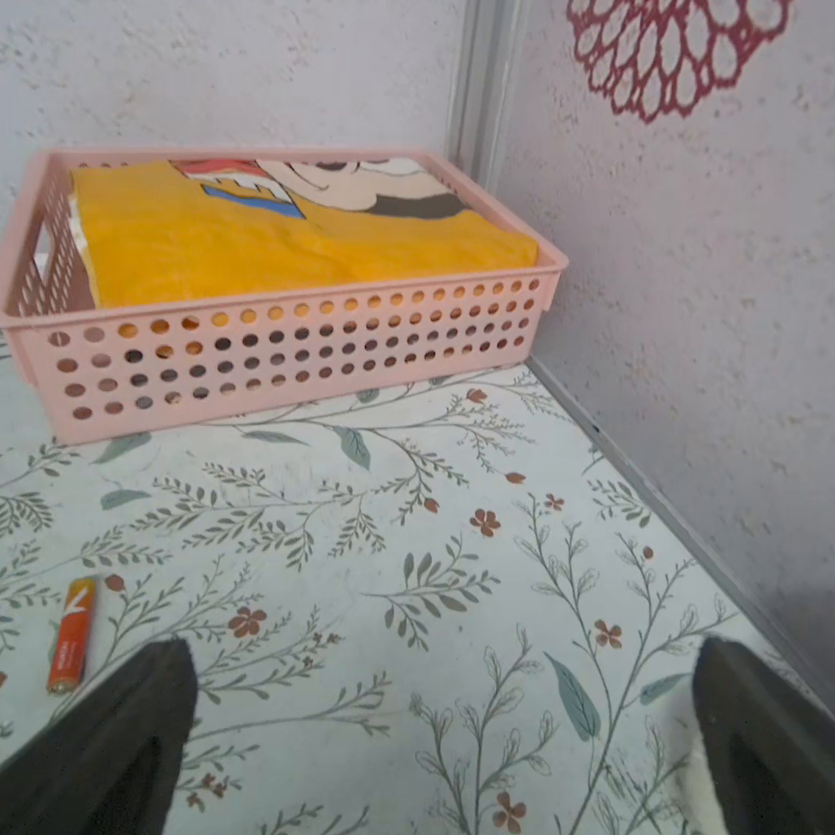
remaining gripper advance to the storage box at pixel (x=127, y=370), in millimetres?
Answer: Around 195 millimetres forward.
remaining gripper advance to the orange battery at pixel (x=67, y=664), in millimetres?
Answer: Around 77 millimetres forward.
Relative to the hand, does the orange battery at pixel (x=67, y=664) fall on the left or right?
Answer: Left, judging by the image.
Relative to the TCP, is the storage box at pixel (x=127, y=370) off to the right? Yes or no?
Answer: no
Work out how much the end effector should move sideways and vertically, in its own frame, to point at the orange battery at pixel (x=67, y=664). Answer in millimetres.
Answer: The gripper should go 147 millimetres left and 103 millimetres down.
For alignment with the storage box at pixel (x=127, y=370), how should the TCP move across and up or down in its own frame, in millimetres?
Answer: The in-plane displacement from the gripper axis to the storage box at pixel (x=127, y=370) amounts to 170 millimetres left and 43 millimetres down.
